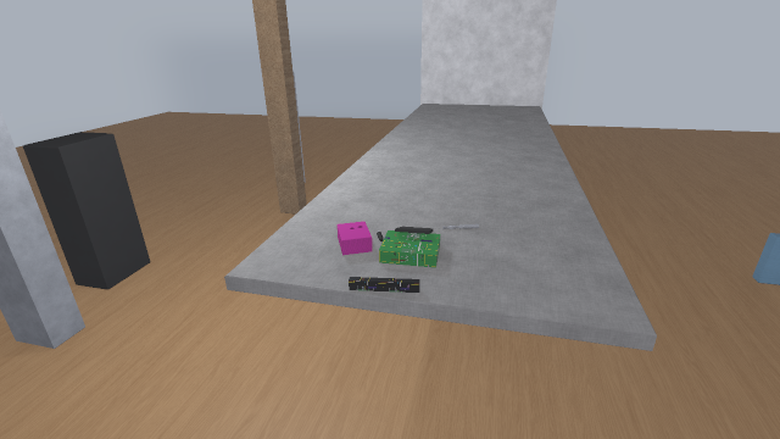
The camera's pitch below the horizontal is 24 degrees.
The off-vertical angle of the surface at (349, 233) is 89 degrees.
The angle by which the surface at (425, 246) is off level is 0 degrees.
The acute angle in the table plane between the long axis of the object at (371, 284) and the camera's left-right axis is 5 degrees.
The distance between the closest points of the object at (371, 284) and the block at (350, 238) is 10.6 centimeters.
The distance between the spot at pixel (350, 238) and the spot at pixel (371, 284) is 13.4 centimeters.
